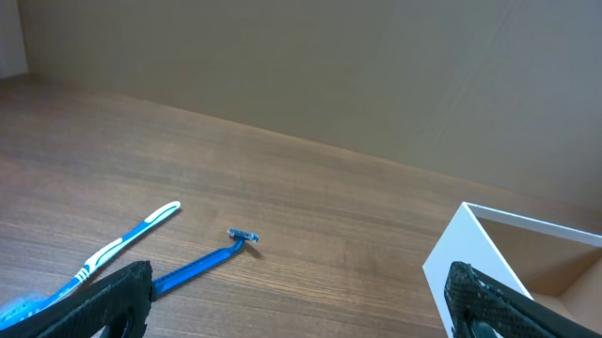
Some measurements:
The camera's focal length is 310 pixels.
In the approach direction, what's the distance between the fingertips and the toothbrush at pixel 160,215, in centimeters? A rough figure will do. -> 21
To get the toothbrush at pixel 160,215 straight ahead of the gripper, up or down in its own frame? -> down
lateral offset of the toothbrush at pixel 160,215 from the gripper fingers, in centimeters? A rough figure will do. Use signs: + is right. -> -16
